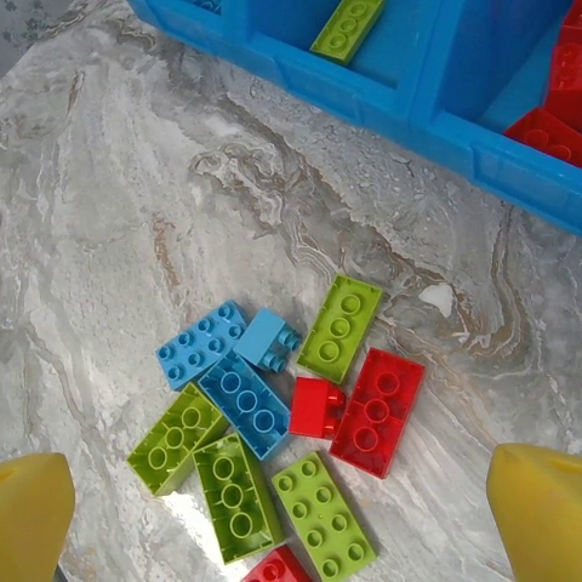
The camera is separated from the loose legos at (273, 424) by twenty-seven centimetres.
